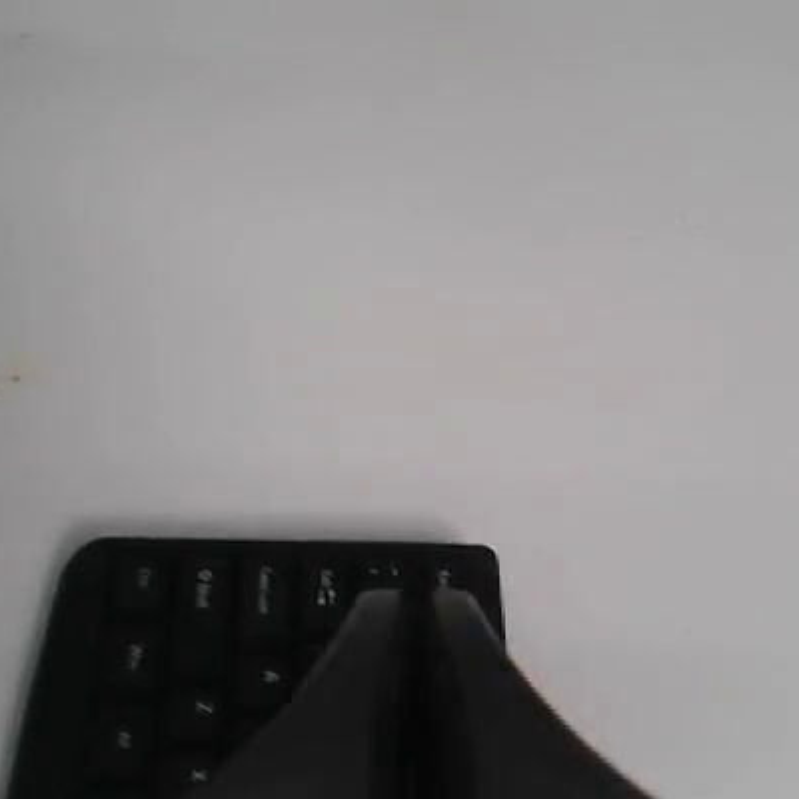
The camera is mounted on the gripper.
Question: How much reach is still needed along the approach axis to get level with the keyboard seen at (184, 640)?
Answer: ~6.3 inches

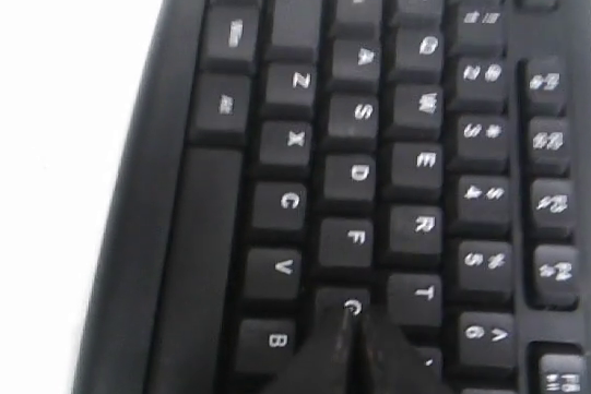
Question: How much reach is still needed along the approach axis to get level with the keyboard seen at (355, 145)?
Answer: ~2.1 inches

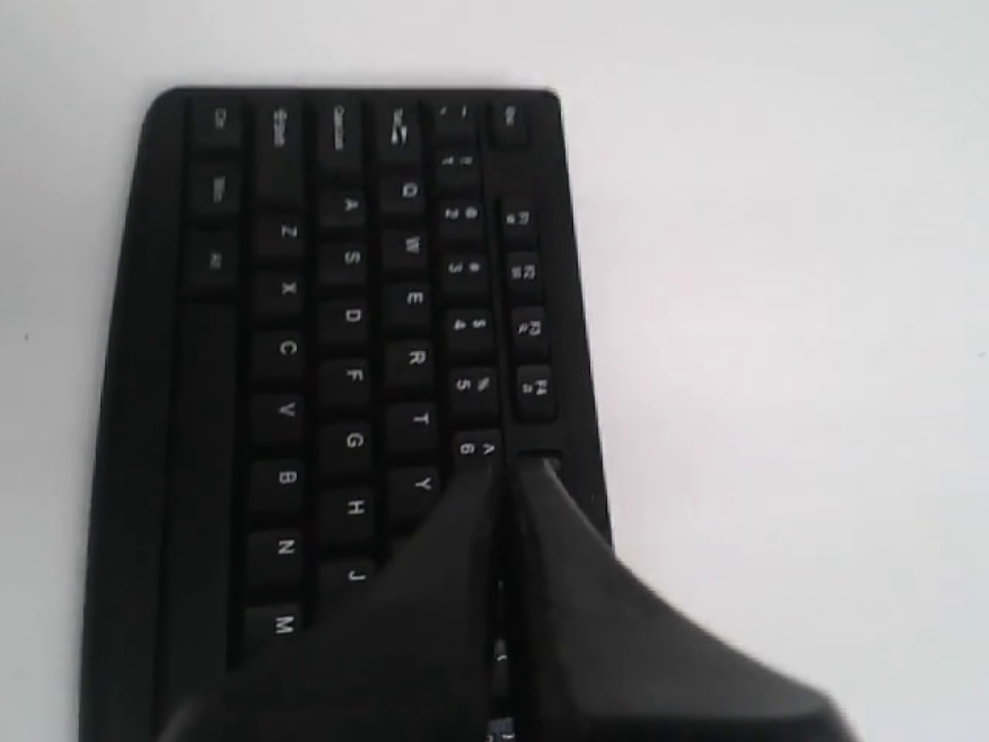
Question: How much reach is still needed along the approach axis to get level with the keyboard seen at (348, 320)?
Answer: ~4.7 inches

